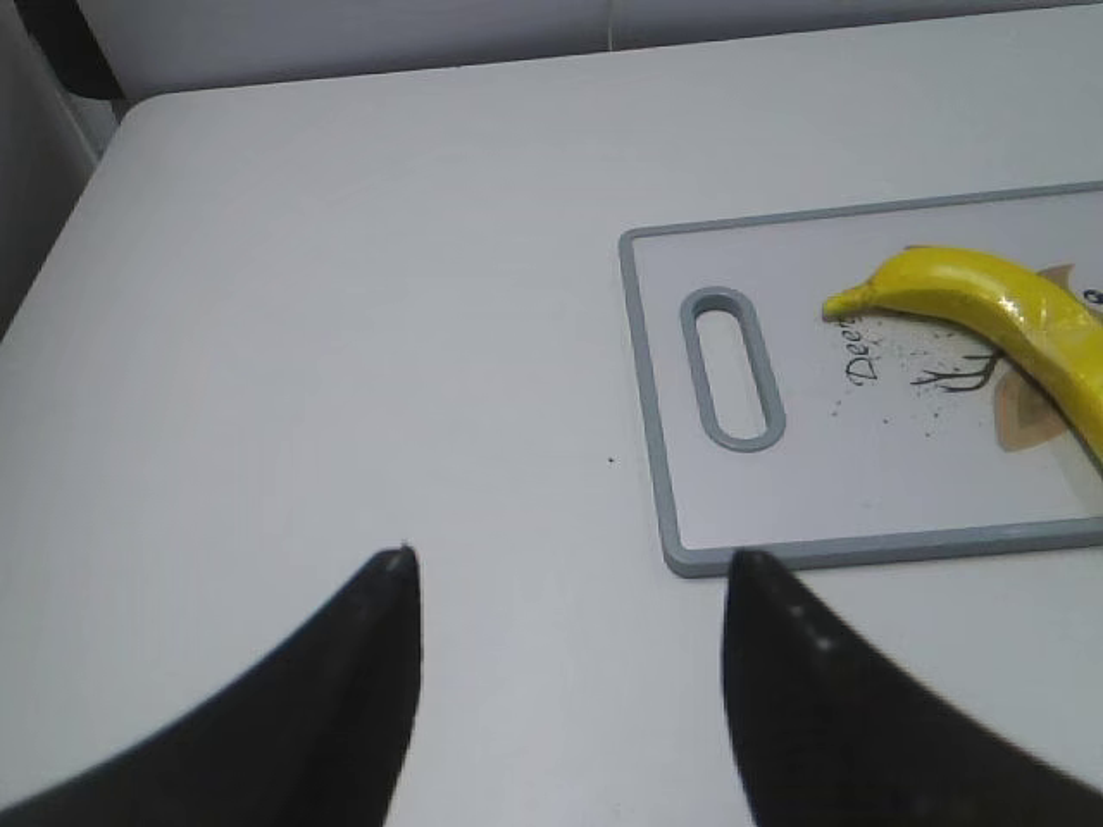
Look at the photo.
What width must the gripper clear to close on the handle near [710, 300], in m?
I'd say 0.040 metres.
